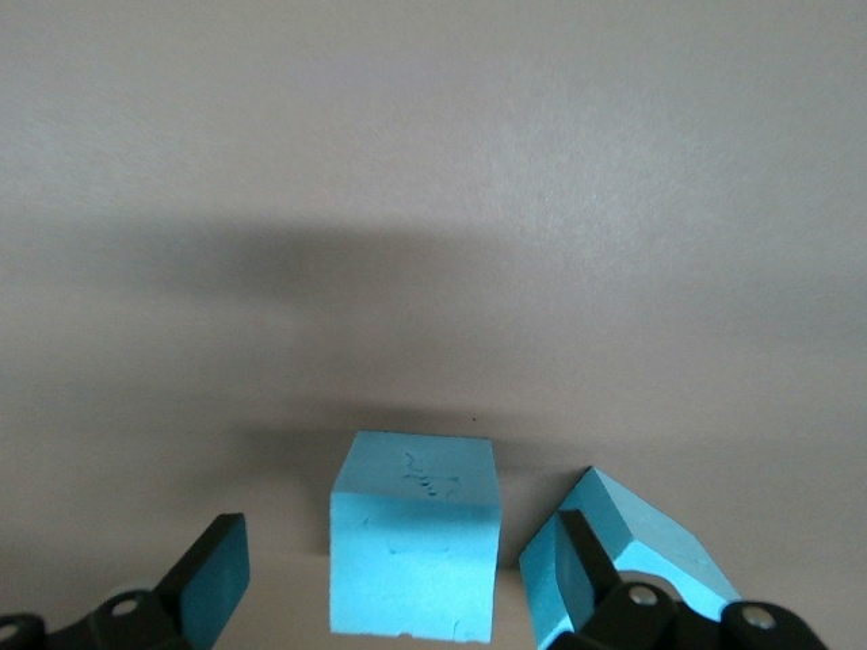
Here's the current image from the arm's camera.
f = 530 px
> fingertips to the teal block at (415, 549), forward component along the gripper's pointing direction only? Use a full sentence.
The forward offset of the teal block at (415, 549) from the gripper's fingertips along the gripper's pointing direction is 24 mm.
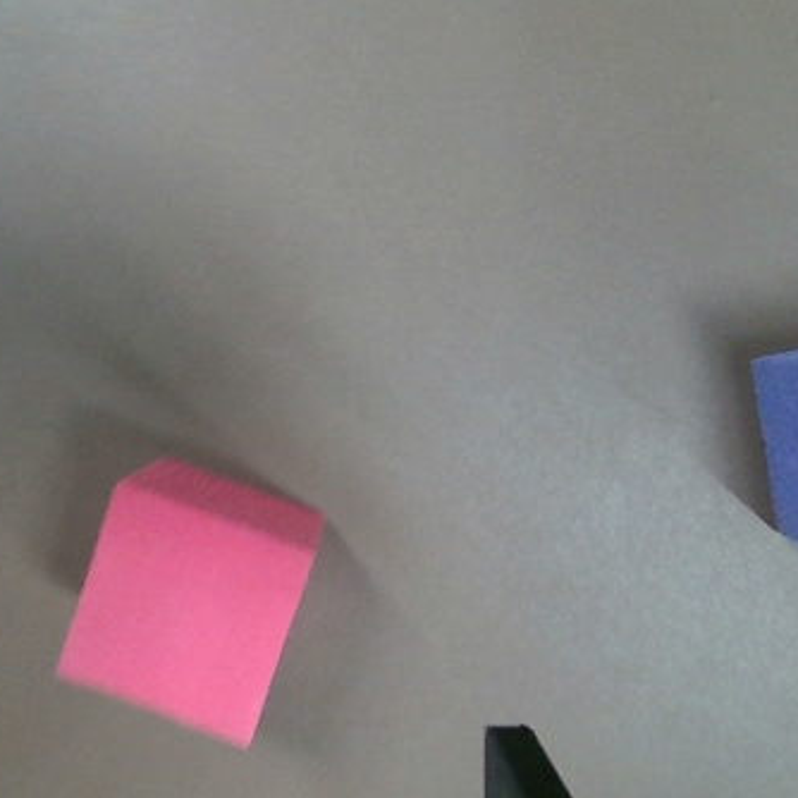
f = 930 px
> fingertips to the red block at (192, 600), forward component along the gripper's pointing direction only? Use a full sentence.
The forward offset of the red block at (192, 600) from the gripper's fingertips along the gripper's pointing direction is 94 mm.
